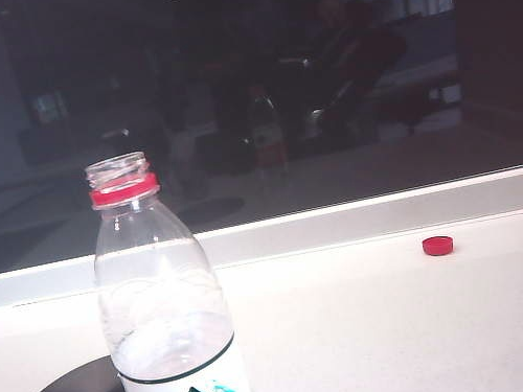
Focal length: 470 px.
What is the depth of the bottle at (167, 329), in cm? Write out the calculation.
Physical size ≈ 6.1 cm
Edge pixels: (109, 346), (227, 312)
Size in the image = √((227 - 109)² + (346 - 312)²) = 123 px
Distance from the camera = focal length · physical size / size in the image = 470 · 6.1 / 123 = 23.3 cm
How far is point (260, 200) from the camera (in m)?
0.694
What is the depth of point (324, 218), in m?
0.674
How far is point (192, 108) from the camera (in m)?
0.661
